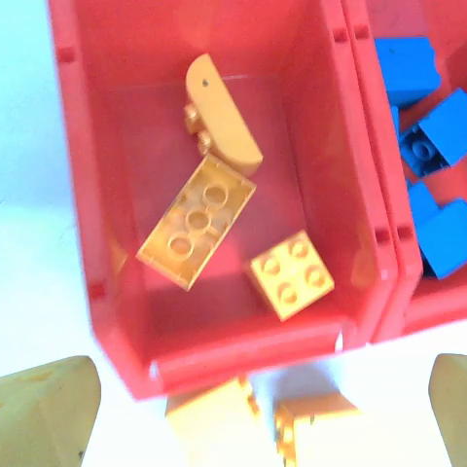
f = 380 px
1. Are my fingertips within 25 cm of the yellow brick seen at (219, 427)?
Yes.
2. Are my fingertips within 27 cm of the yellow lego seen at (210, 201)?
Yes.
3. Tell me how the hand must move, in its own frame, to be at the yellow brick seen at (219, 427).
Left 2.0 cm, down 9.2 cm and forward 5.5 cm.
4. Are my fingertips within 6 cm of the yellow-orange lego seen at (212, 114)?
No.
